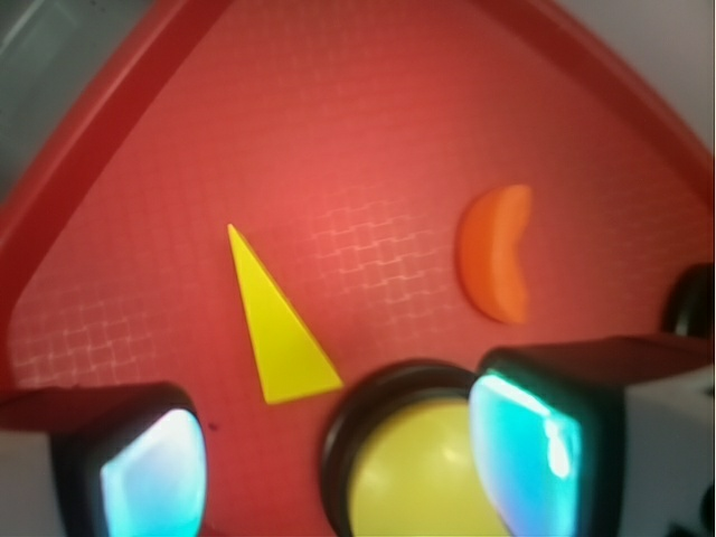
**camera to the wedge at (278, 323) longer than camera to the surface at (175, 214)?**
no

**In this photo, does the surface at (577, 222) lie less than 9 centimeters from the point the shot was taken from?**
no

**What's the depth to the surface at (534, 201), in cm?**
16.9 centimeters

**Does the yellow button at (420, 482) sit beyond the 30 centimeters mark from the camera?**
no

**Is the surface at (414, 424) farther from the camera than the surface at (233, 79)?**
no

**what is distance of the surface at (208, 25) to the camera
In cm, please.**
15.3 centimeters

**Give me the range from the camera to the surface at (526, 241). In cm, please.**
16.7 centimeters

